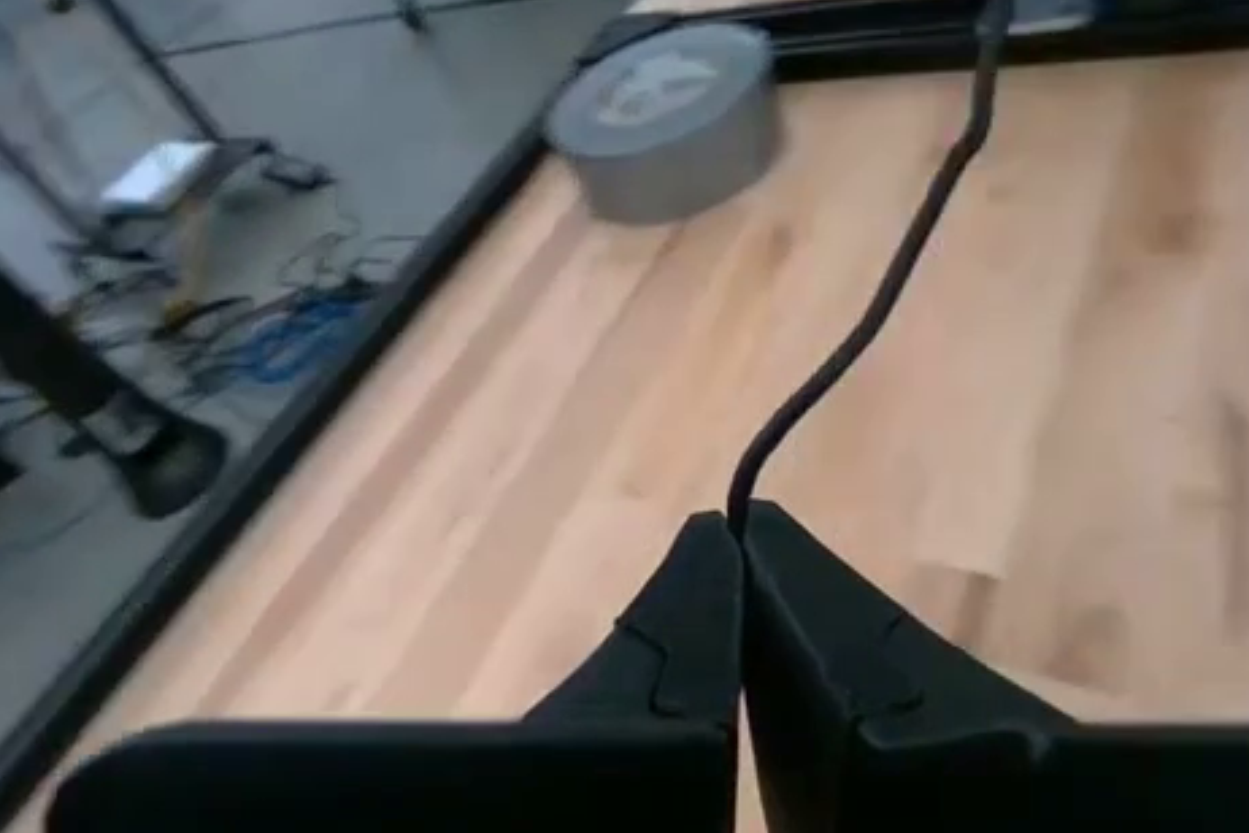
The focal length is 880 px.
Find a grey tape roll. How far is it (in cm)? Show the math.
Position in the image: (660, 125)
Edges: (576, 172), (772, 74)
Apparent size = √((772 - 576)² + (172 - 74)²) = 219 px
True size ≈ 12.3 cm
Distance from the camera = focal length × true size / apparent size = 880 × 12.3 / 219 = 49.4 cm
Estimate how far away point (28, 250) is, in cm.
280.6
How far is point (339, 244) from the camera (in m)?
2.260
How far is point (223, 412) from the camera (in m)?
1.914
